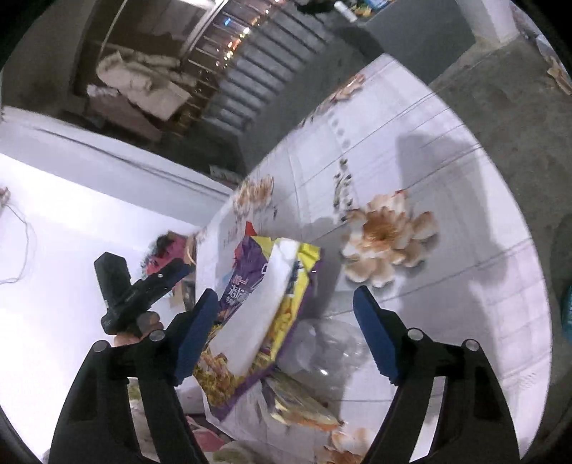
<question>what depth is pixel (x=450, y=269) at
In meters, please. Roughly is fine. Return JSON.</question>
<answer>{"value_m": 0.14}</answer>
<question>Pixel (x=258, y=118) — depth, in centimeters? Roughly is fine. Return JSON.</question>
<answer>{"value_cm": 214}</answer>
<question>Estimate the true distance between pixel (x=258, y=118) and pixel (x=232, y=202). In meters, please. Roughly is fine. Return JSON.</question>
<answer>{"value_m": 2.00}</answer>
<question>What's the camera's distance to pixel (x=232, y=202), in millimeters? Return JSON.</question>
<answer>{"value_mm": 537}</answer>
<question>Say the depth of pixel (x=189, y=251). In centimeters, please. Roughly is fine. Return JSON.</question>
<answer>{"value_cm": 133}</answer>
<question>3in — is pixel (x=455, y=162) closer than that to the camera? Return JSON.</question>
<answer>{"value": false}</answer>
